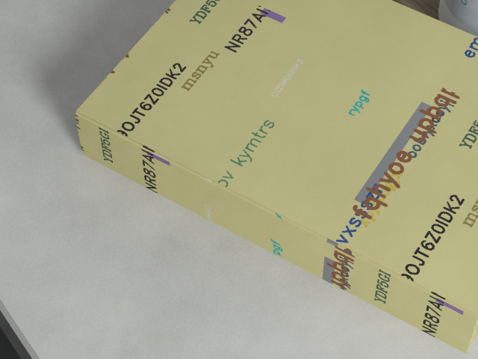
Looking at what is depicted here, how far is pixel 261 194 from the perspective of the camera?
459 mm

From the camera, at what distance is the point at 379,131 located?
18.75 inches

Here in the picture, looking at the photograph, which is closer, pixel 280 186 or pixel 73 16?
pixel 280 186

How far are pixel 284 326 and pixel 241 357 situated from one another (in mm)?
21

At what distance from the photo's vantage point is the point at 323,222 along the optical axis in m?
0.451

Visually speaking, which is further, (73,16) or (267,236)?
(73,16)

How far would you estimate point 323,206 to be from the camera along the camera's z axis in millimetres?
456

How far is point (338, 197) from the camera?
458mm

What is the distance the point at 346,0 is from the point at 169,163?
111 millimetres

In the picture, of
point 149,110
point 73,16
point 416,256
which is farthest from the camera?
point 73,16

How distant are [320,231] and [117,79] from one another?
0.353 ft

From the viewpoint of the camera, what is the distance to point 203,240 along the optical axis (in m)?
0.480

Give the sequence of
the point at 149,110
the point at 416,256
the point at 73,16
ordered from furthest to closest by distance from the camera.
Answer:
the point at 73,16 > the point at 149,110 > the point at 416,256

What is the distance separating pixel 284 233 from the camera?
18.10 inches

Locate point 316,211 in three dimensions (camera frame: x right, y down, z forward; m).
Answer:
(0.029, 0.012, 0.454)

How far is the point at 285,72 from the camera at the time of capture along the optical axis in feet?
1.621

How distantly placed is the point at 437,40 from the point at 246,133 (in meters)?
0.093

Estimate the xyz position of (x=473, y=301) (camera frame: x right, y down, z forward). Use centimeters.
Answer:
(8.3, 4.3, 43.1)

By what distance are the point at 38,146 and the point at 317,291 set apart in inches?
5.24

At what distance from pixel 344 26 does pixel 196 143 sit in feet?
0.282

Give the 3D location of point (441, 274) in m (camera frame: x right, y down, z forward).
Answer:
(0.072, 0.034, 0.438)

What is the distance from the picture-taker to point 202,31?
507 millimetres

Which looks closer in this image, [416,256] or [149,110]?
[416,256]
